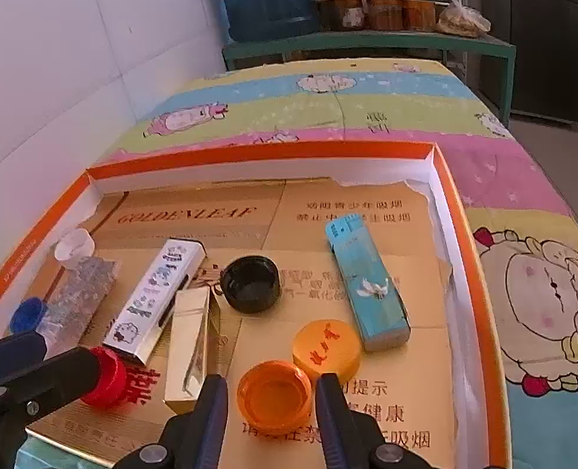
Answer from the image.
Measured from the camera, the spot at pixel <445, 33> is 33 inches away.
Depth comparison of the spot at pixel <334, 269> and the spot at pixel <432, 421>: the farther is the spot at pixel <334, 269>.
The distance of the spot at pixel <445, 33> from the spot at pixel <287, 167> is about 35 inches.
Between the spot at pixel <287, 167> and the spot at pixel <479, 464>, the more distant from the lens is the spot at pixel <287, 167>.
